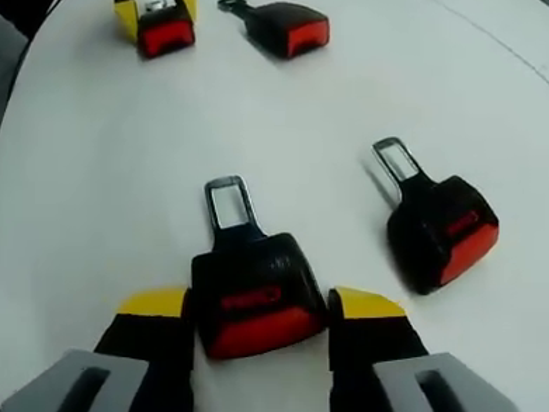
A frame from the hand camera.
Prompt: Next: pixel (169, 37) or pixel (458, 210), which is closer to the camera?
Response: pixel (458, 210)

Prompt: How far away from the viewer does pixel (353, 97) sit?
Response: about 21.7 cm

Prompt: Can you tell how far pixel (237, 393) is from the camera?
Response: about 11.9 cm

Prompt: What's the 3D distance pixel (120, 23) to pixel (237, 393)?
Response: about 42.4 cm

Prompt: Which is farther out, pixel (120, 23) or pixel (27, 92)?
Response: pixel (120, 23)

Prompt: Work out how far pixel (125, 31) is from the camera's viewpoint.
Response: about 28.8 cm

